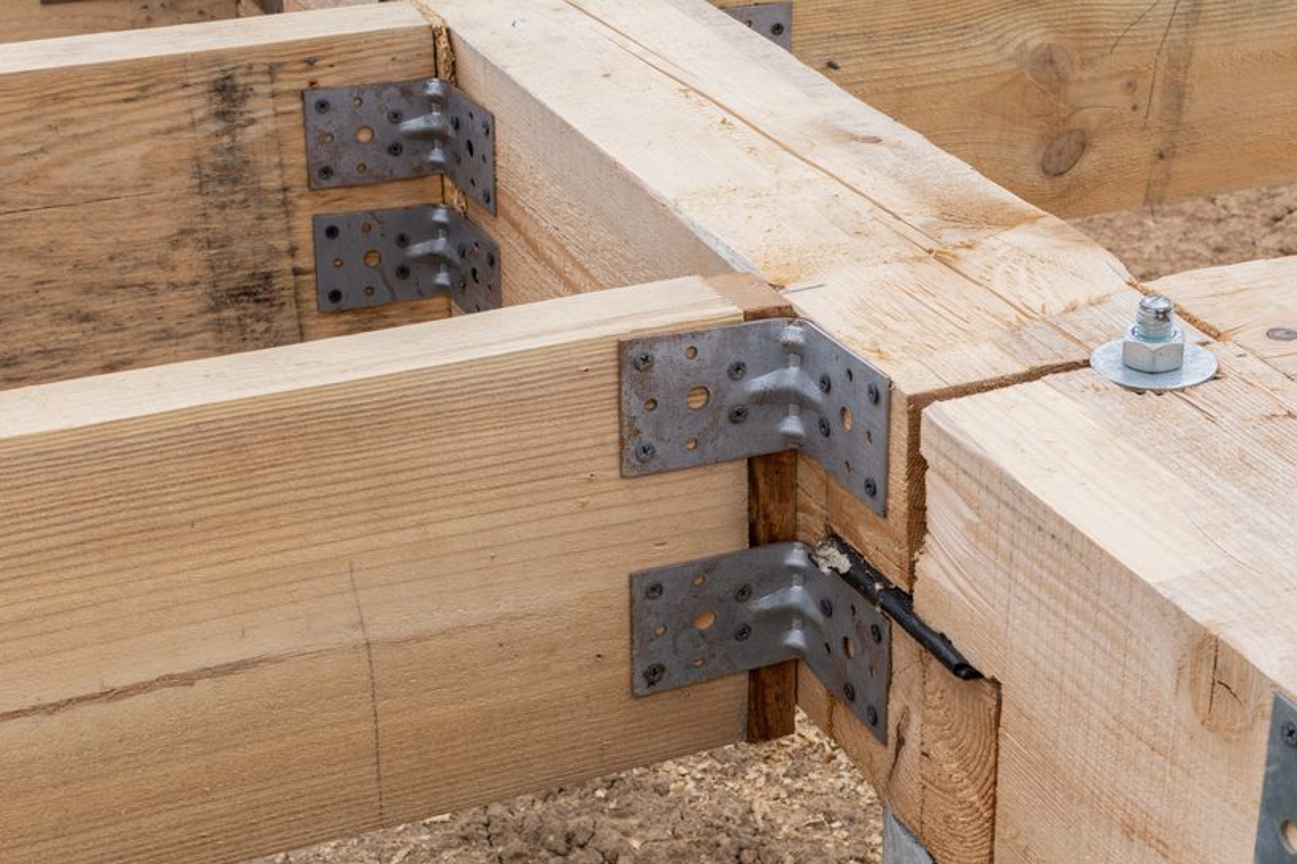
Prompt: Tell me the distance between the bolt and nut assembly at (1154,353) and the perforated metal plate at (756,402). Give it in m.
Response: 0.20 meters

Prompt: What size is the perforated metal plate at (756,402) along its longest edge? Give it in m.
Response: 0.12 meters

Prompt: Looking at the bolt and nut assembly, how wide is it? Give it in m.
Response: 0.05 meters

